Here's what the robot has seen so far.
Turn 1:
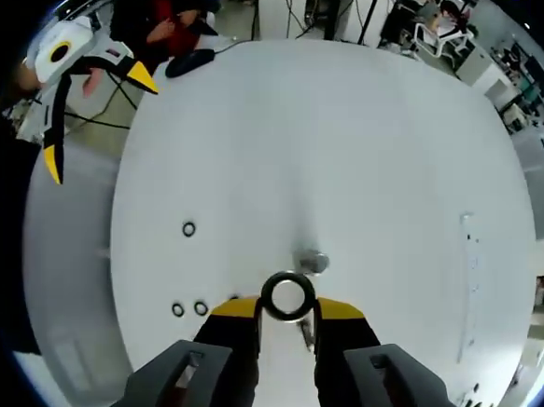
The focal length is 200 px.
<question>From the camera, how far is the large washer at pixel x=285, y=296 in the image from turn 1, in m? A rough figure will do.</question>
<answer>0.20 meters</answer>
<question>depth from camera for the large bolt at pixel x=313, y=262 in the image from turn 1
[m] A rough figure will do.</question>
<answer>0.15 meters</answer>
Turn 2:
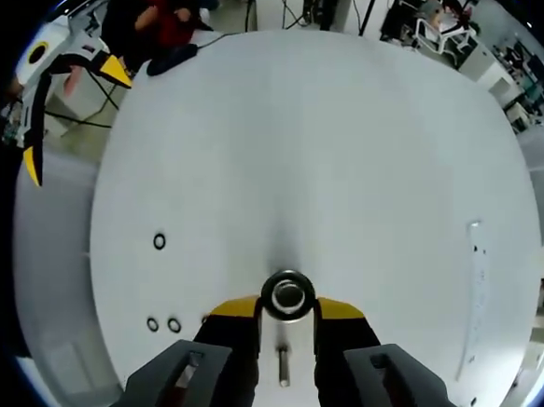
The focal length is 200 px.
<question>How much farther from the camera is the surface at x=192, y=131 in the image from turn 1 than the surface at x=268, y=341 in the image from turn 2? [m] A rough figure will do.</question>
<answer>0.10 meters</answer>
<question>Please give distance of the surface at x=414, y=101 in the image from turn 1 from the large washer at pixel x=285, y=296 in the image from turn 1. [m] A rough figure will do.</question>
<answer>0.42 meters</answer>
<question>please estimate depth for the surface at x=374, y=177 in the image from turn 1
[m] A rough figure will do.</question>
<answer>0.24 meters</answer>
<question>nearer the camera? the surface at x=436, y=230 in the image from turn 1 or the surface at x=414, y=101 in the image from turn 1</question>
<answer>the surface at x=436, y=230 in the image from turn 1</answer>
